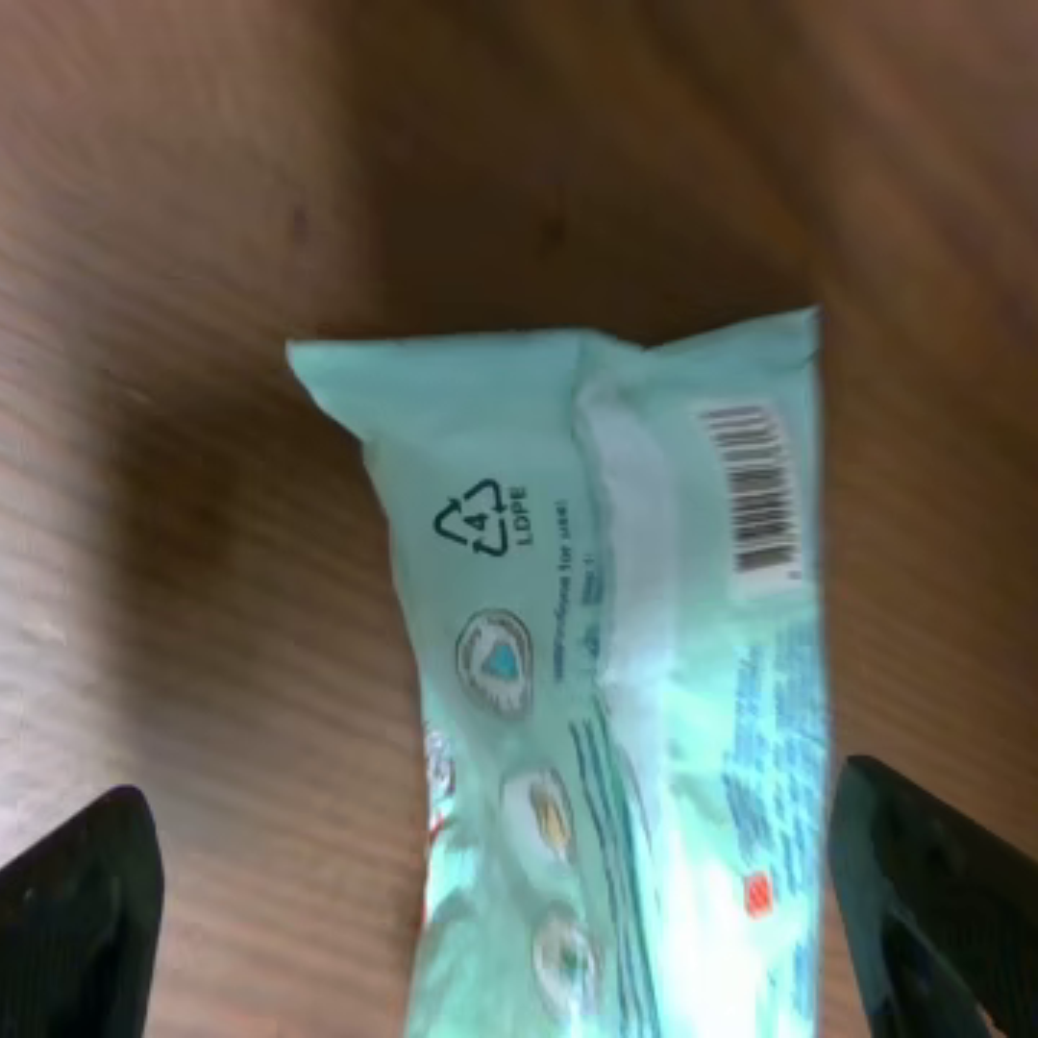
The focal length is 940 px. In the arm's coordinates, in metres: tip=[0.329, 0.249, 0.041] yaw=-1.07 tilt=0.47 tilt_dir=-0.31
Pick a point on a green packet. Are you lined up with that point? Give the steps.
Green packet: pixel (589, 462)
Going straight down, the gripper lands at: (360, 713)
Offset right in the picture ≈ 0.024 m
Offset up in the picture ≈ 0.038 m
Picture right, in the arm's axes = (cos(yaw), sin(yaw)) = (cos(-1.07), sin(-1.07)) = (0.480, -0.877)
Picture up, in the arm's axes = (-sin(yaw), cos(yaw)) = (0.877, 0.480)
Move = offset right × picture right + offset up × picture up = 0.024 × (0.480, -0.877) + 0.038 × (0.877, 0.480) = (0.045, -0.003) m
New position = tip + move = (0.329, 0.249) + (0.045, -0.003) = (0.374, 0.246) m
Distance to move = √(0.045² + (-0.003)²) = 0.045 m
Lined up (within 0.02 m)? 0.045 ≥ 0.02, so no
